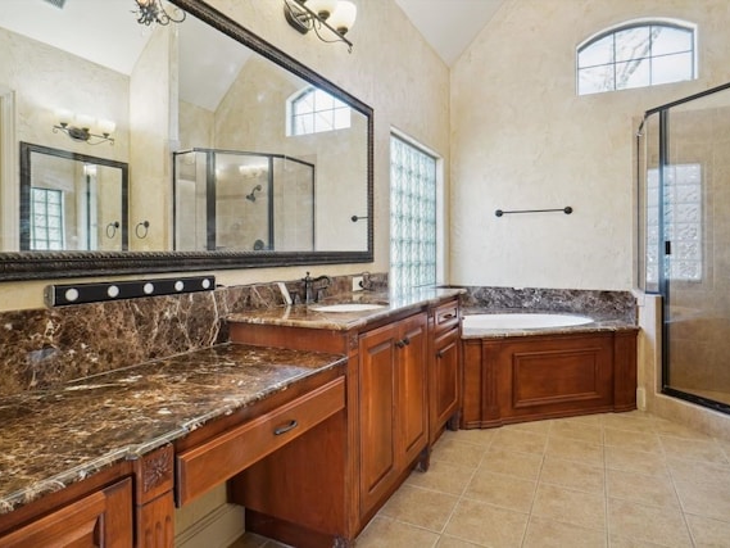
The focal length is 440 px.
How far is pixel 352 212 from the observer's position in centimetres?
263

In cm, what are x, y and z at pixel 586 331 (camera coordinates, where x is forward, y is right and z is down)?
(300, 154, 40)

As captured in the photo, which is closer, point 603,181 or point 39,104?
point 39,104

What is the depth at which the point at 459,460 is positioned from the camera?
2426 mm

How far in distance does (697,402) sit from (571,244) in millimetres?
1462

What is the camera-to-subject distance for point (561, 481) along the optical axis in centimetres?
216

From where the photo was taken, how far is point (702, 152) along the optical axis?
3.12m

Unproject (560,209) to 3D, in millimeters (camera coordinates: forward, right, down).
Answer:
(3712, 1666, -547)

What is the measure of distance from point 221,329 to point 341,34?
1.54 meters

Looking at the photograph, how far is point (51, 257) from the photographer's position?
1.18 meters

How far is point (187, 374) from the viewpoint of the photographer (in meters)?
1.28

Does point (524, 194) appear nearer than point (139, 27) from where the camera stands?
No

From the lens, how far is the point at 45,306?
3.84 feet

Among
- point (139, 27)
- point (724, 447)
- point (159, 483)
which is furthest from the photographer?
point (724, 447)

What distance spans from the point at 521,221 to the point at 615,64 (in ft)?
4.82

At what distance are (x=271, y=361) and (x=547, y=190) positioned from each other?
3.15 meters

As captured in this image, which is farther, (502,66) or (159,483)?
(502,66)

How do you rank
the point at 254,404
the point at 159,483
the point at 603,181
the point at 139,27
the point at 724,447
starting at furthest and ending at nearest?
1. the point at 603,181
2. the point at 724,447
3. the point at 139,27
4. the point at 254,404
5. the point at 159,483

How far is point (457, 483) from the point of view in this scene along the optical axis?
2.18 meters

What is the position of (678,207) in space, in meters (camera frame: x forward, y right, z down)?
(3.18, 2.31, -0.49)

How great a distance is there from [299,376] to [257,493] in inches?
29.3

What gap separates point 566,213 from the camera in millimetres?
3689

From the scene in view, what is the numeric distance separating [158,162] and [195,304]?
49 centimetres
